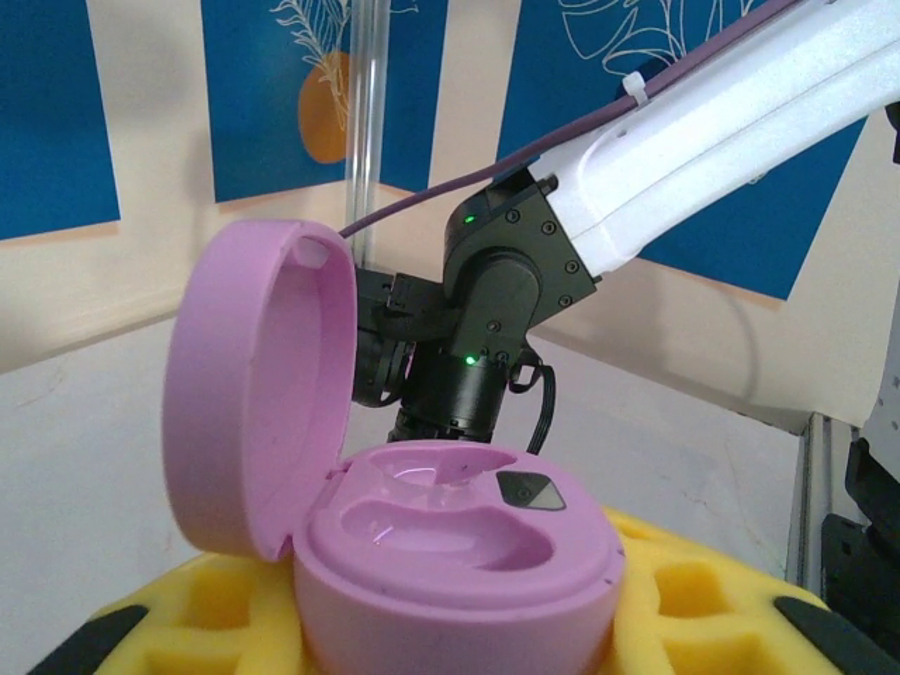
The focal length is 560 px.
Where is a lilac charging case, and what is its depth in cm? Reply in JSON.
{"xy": [429, 575], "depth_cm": 5.9}
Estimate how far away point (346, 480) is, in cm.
7.9
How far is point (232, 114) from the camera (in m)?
0.698
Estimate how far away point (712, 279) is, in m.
0.701
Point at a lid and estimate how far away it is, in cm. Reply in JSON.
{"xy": [260, 329], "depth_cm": 5.8}
